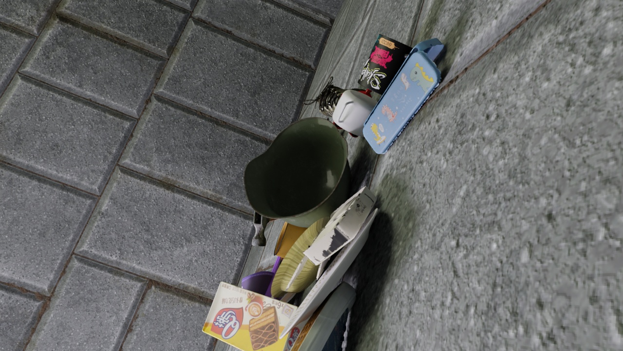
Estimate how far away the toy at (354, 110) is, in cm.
102.4
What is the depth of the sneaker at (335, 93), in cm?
119.4
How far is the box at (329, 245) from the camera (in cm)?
73.6
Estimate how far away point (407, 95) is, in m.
0.719
